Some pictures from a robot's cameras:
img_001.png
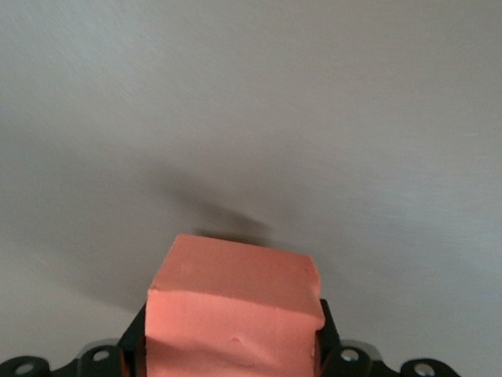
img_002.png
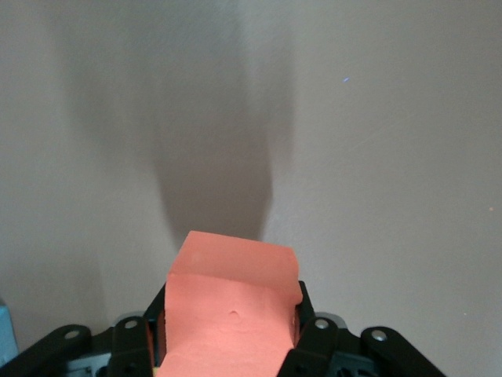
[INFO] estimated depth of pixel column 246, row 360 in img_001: 12.8 cm
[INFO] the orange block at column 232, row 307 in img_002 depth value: 12.7 cm
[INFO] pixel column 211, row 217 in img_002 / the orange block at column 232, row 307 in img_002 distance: 10.1 cm
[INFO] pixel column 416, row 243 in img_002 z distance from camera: 24.2 cm
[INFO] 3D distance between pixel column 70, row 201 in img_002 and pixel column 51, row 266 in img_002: 5.5 cm
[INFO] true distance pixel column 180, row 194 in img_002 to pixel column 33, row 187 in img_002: 9.9 cm
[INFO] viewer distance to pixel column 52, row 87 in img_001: 18.8 cm
